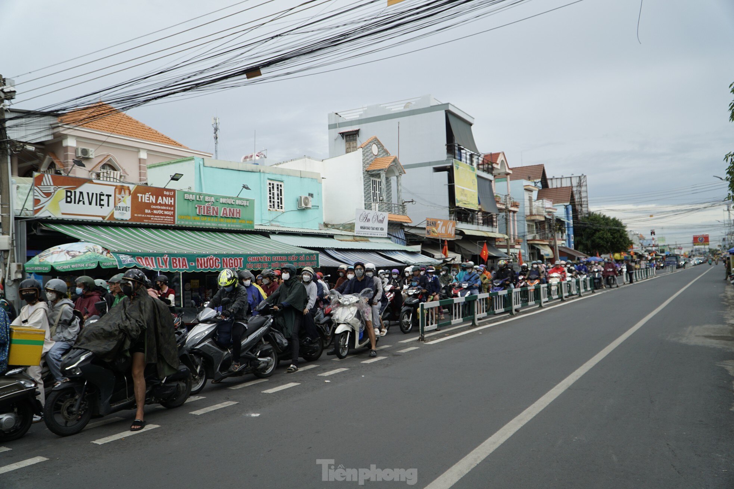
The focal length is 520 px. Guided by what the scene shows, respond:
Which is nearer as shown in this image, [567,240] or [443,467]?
[443,467]

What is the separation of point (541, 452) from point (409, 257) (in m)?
21.8

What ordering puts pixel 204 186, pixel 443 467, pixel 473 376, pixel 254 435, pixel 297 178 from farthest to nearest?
pixel 297 178 → pixel 204 186 → pixel 473 376 → pixel 254 435 → pixel 443 467

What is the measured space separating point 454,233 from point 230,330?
27106 millimetres

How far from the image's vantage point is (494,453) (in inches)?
177

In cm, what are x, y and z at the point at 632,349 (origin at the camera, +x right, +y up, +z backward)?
(482, -191, -934)

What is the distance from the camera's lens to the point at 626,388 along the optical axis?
21.6 ft

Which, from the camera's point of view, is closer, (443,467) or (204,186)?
(443,467)

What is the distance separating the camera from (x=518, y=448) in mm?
4590

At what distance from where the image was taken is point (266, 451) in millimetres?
4652

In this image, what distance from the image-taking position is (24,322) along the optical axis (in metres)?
6.12

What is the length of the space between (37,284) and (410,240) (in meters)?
26.1

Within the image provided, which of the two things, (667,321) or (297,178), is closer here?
(667,321)

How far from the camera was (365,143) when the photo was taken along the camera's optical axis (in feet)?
92.9

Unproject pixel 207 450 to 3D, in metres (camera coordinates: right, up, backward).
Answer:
(-1.47, -1.90, -4.75)

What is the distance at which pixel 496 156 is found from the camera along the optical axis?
4425 centimetres

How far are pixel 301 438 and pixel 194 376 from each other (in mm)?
2516

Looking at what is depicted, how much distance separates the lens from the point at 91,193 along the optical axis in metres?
14.4

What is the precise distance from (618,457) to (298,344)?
17.8ft

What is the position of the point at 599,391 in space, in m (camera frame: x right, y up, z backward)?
(2.91, -1.85, -6.47)

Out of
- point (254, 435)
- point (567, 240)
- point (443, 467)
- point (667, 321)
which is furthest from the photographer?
point (567, 240)

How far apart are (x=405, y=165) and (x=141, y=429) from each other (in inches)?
1304

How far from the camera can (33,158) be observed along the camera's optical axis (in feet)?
60.5
